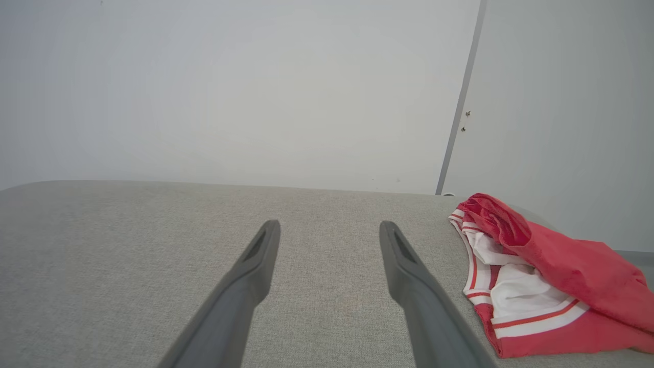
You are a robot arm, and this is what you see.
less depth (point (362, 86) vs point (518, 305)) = Point (518, 305).
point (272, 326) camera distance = 214 millimetres.
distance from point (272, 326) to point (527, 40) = 771 millimetres.
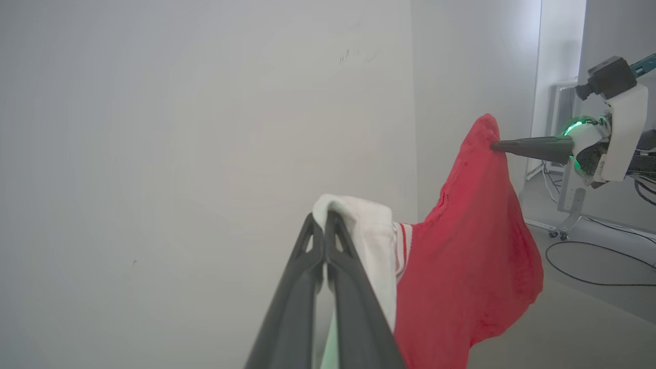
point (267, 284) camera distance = 510 millimetres.
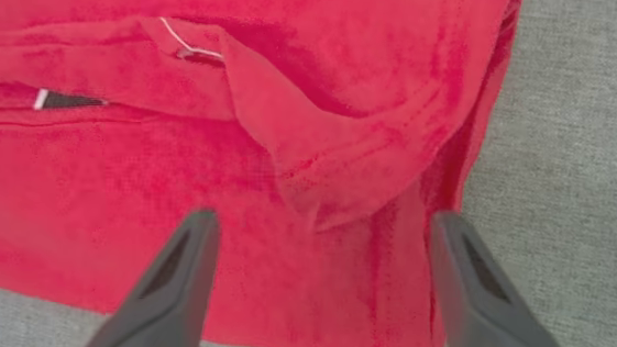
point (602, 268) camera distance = 160 millimetres.
